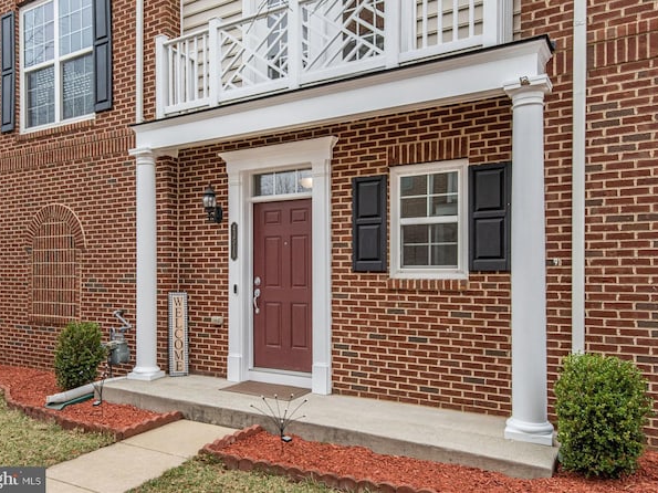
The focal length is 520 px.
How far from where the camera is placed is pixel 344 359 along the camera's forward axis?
5520mm

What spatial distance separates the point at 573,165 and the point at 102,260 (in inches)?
232

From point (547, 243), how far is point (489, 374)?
130cm

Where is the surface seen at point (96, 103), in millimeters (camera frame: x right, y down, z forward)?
(-3219, -1985, 7130)

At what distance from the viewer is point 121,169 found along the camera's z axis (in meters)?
6.87

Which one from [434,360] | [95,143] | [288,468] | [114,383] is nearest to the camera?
[288,468]

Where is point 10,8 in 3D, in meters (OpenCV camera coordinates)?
(-5.10, -3.82, 8.21)

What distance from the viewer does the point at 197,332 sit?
654 cm

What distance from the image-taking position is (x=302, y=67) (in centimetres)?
520

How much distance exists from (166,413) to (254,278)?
1.81 m

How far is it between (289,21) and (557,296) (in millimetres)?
3658

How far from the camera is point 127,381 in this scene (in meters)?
6.12

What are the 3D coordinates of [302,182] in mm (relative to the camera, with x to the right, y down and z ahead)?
(-304, -725, 5910)

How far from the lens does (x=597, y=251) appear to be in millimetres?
4330

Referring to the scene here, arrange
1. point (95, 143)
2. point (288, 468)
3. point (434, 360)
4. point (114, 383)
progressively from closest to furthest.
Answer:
point (288, 468)
point (434, 360)
point (114, 383)
point (95, 143)

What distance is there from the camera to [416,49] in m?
4.73

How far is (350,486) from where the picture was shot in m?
3.65

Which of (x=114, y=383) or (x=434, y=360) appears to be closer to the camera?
(x=434, y=360)

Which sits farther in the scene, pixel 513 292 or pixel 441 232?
pixel 441 232

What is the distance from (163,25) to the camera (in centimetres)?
659

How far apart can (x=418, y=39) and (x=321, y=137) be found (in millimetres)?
1383

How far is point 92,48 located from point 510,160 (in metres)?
6.04
